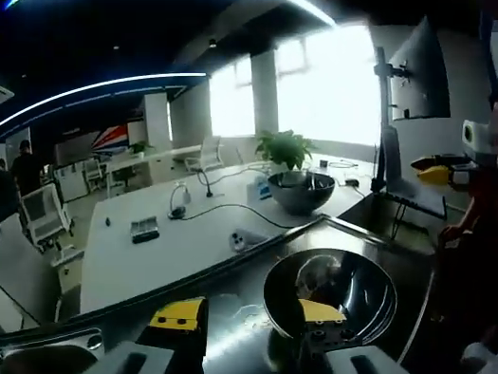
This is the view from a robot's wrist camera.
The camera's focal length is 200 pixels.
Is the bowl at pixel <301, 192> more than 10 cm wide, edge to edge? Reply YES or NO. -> YES
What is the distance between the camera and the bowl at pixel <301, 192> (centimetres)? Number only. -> 66.9
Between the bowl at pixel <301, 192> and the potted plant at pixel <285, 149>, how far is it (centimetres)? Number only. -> 55.7
